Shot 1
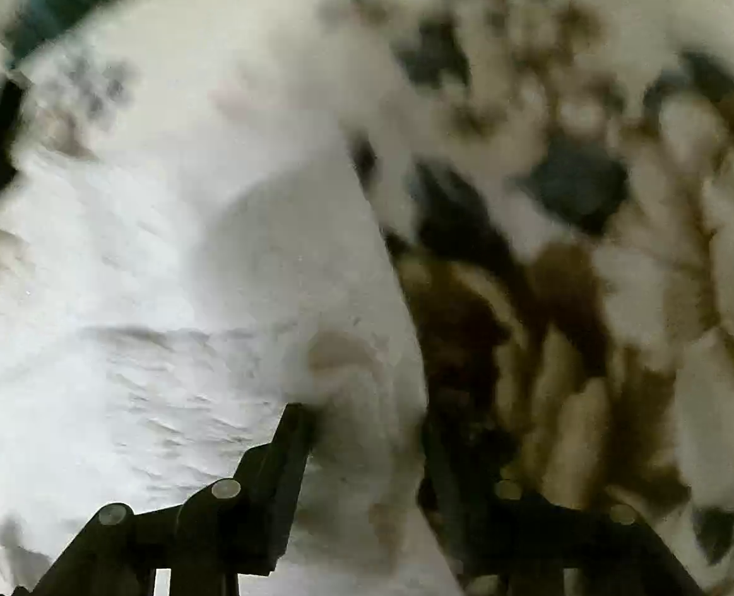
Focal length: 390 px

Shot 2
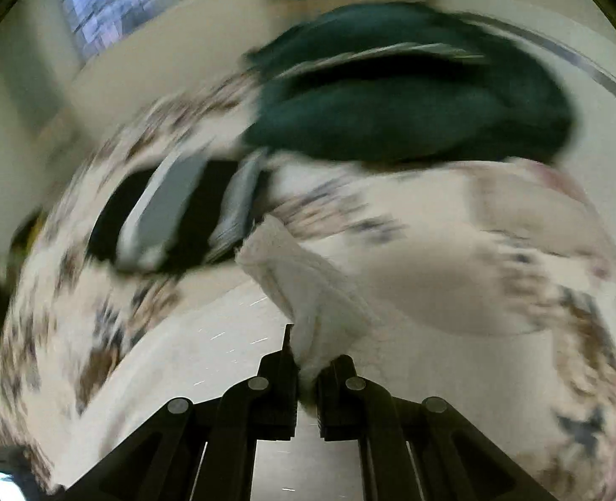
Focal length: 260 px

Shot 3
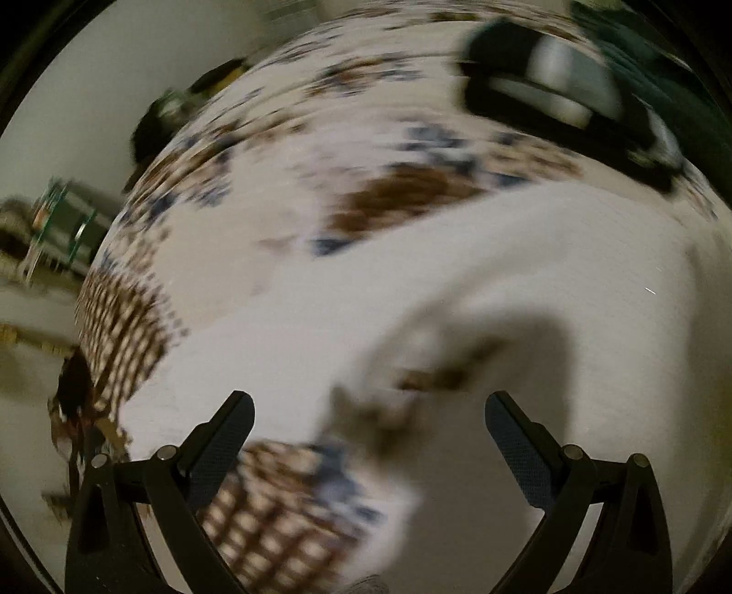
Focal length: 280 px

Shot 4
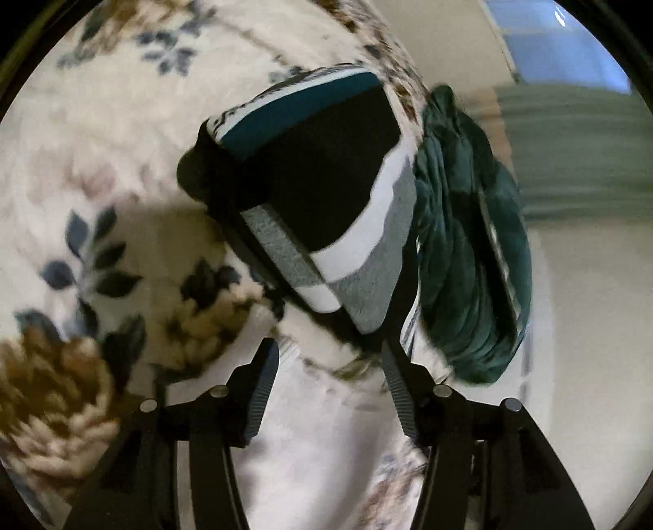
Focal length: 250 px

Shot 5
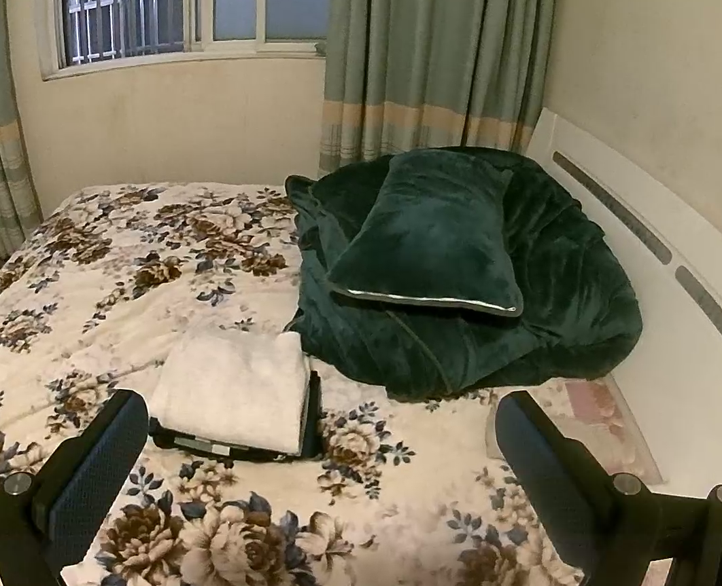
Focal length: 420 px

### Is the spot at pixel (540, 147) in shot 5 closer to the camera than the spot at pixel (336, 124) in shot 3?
no

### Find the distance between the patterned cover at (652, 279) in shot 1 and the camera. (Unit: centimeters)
roughly 12.5 centimeters

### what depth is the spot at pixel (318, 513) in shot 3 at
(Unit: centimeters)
roughly 16.2 centimeters

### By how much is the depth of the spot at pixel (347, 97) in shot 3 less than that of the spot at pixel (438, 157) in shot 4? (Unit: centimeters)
20.6 centimeters

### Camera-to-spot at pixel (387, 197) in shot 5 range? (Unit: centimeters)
roughly 103.7 centimeters

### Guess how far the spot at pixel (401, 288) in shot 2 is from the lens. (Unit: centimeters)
roughly 29.5 centimeters

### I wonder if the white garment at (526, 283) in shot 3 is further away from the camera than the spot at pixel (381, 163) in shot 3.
no

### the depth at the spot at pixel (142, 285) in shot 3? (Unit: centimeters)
roughly 29.3 centimeters

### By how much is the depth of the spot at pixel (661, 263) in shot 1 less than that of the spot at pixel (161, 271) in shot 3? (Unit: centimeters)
16.4 centimeters

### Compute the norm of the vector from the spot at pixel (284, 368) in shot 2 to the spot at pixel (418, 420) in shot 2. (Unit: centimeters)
roughly 5.3 centimeters

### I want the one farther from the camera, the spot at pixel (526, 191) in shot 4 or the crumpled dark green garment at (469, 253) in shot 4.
the spot at pixel (526, 191) in shot 4

